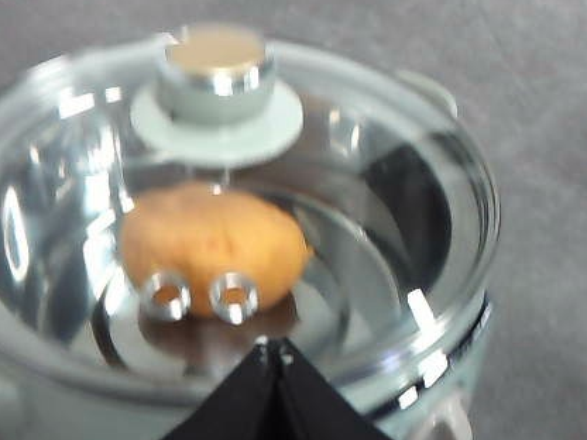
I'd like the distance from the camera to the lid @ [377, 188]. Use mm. 359 mm.
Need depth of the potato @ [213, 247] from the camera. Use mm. 296 mm.
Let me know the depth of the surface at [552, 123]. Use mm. 572 mm.
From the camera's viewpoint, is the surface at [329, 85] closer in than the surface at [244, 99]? Nope.
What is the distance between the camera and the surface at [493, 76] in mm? 627 mm.
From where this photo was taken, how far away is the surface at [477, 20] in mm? 714 mm.
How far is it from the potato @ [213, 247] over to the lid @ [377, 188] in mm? 110 mm.
